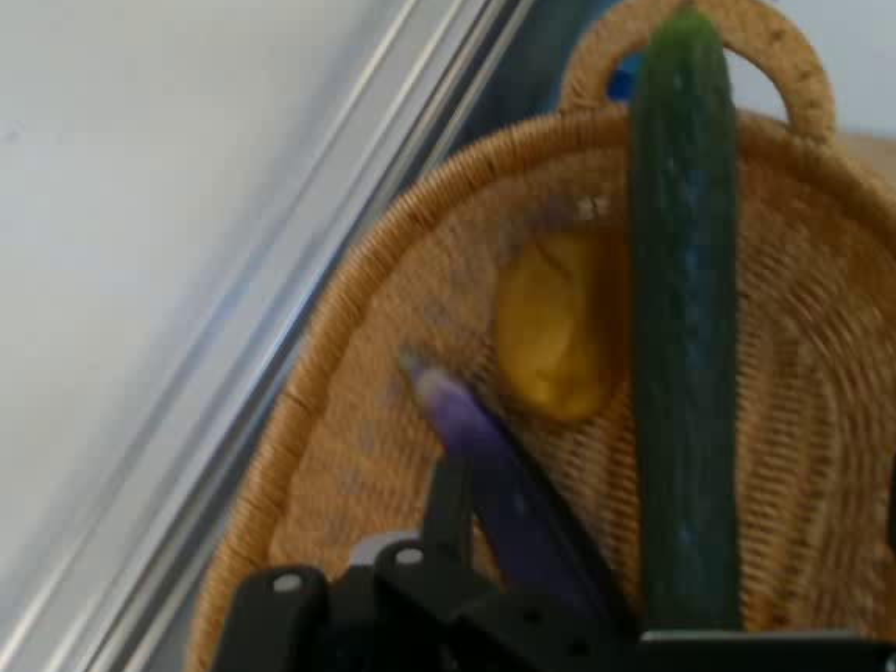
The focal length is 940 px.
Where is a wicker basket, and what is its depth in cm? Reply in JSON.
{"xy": [867, 365], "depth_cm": 38.2}
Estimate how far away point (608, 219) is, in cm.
43.5
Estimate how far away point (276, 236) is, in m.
0.526
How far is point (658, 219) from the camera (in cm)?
32.5
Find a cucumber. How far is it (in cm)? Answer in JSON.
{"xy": [683, 136], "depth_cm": 31.8}
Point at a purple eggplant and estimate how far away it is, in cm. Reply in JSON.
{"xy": [546, 552], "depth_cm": 37.3}
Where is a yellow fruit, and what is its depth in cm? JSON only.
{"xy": [563, 304], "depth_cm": 38.1}
